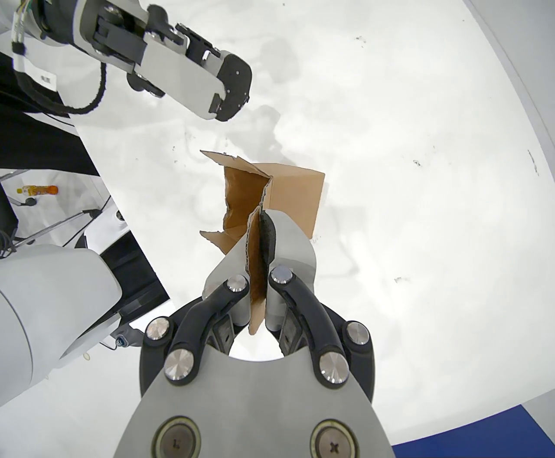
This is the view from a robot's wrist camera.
1. Taking the point at (455,59) as the reference, how far behind it is the point at (67,294) in depth?
Around 0.11 meters.
2. How far back from the lens is the point at (266,331)?
Around 0.35 meters.
3. So how far away from us is the point at (123,57) in this picture?
Around 0.12 meters.
4. How far does the point at (448,363) lie from the point of view of this shot?
Around 0.29 meters.
5. hey which is further back, the point at (170,106) or the point at (412,195)
The point at (170,106).
